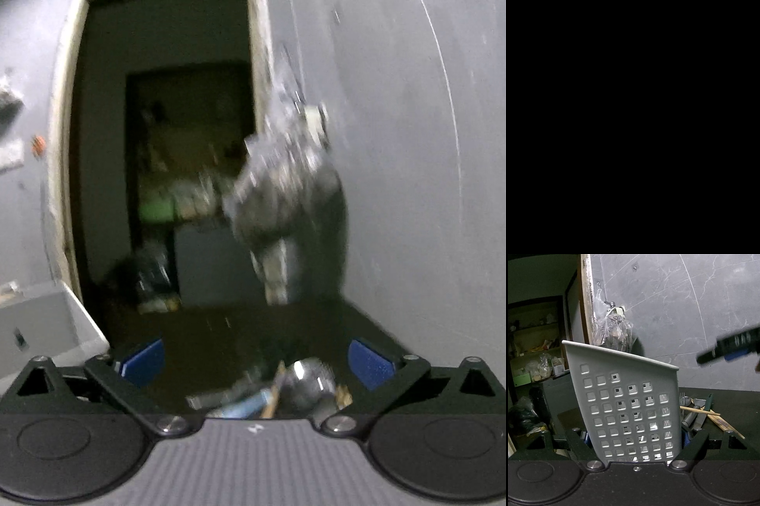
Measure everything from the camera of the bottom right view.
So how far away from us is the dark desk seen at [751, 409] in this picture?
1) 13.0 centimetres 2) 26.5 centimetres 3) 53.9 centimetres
2

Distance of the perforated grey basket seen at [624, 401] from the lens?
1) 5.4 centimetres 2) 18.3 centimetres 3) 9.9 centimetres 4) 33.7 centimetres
3

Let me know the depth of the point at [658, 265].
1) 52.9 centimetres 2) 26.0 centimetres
1

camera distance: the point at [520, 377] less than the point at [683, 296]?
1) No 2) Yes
1

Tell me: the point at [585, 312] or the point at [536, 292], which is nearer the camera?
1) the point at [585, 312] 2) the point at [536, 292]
1

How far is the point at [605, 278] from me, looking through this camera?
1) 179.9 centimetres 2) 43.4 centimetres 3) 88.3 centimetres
3

